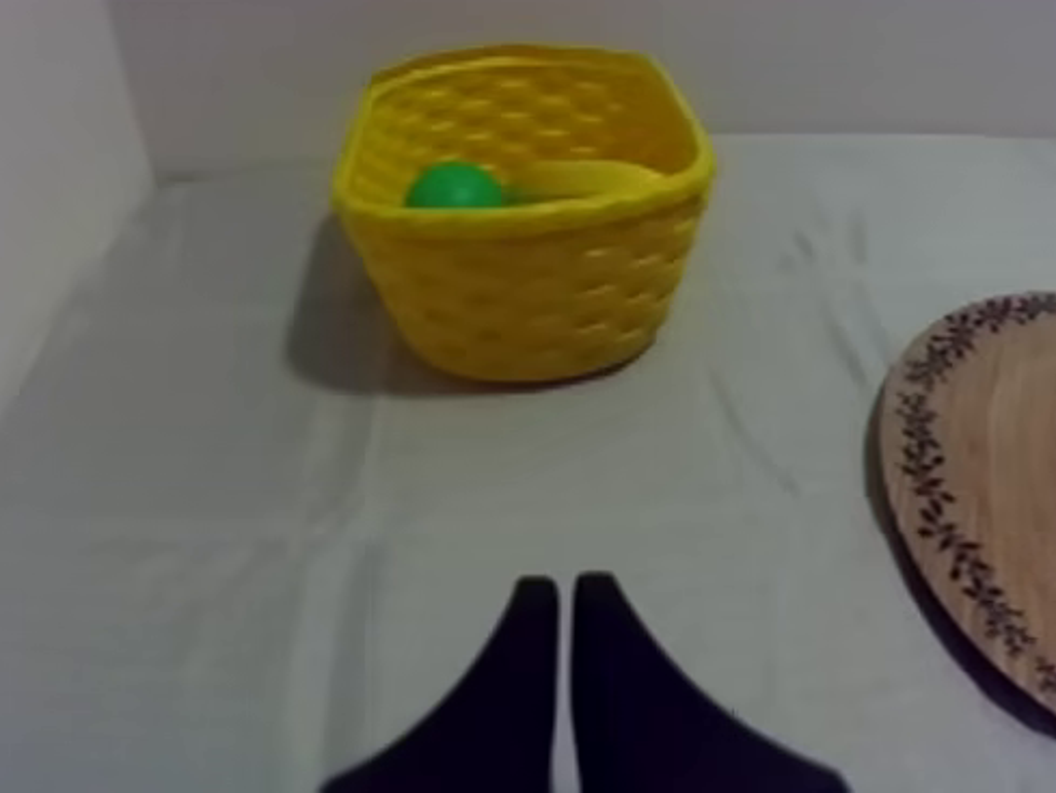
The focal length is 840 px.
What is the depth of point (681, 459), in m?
0.387
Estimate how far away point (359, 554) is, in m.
0.362
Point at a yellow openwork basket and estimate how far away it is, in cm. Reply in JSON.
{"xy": [525, 288], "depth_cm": 38.4}
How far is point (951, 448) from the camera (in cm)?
36.0
